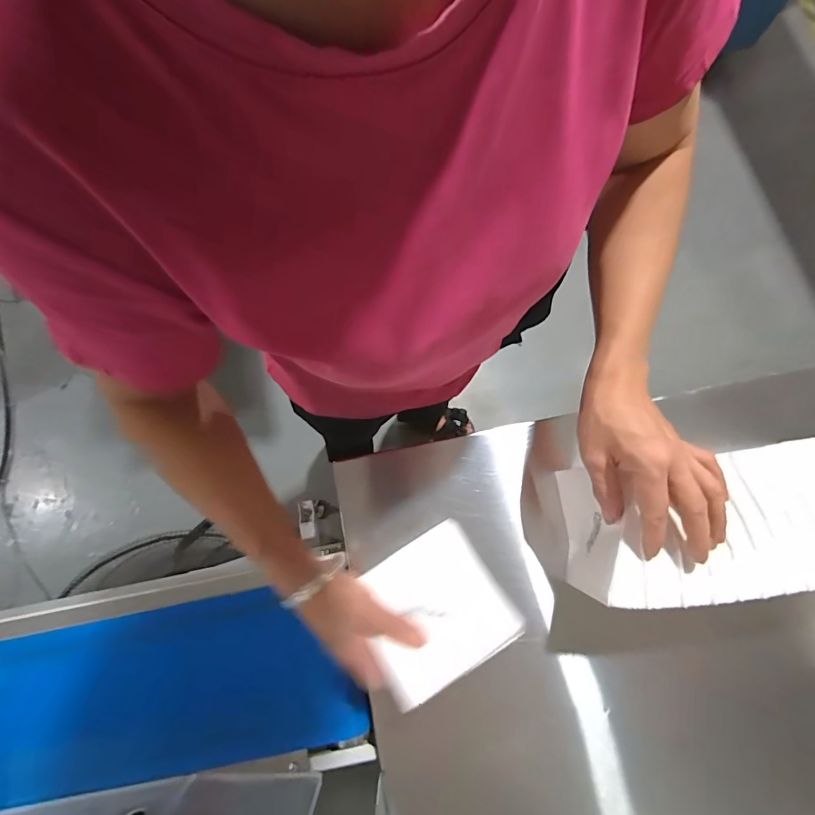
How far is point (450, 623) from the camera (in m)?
0.38
